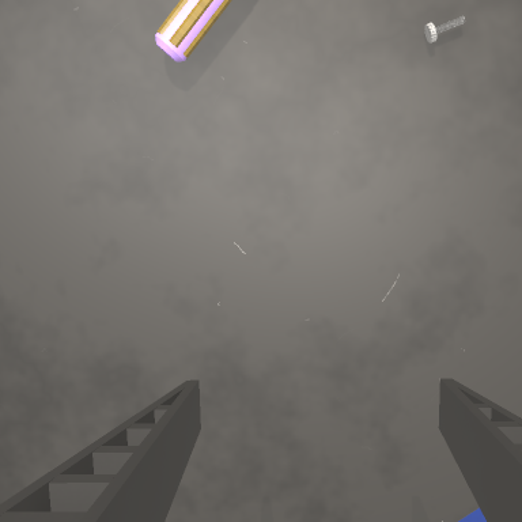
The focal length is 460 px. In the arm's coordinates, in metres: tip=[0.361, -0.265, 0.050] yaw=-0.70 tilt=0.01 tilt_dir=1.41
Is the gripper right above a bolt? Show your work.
Bolt: at (442, 27)
Spot straight below the gripper: (313, 320)
Offset right in the picture ≈ 0.068 m
Offset up in the picture ≈ 0.160 m
Picture right, in the arm's axes = (cos(yaw), sin(yaw)) = (cos(-0.70), sin(-0.70)) = (0.765, -0.644)
Picture up, in the arm's axes = (-sin(yaw), cos(yaw)) = (0.644, 0.765)
Move = offset right · picture right + offset up · picture up = 0.068 · (0.765, -0.644) + 0.160 · (0.644, 0.765) = (0.155, 0.079) m
Goal = tip + move = (0.361, -0.265) + (0.155, 0.079) = (0.516, -0.186) m
Length of the move = √(0.155² + 0.079²) = 0.174 m
Lined up (within 0.02 m)? 0.174 ≥ 0.02, so no
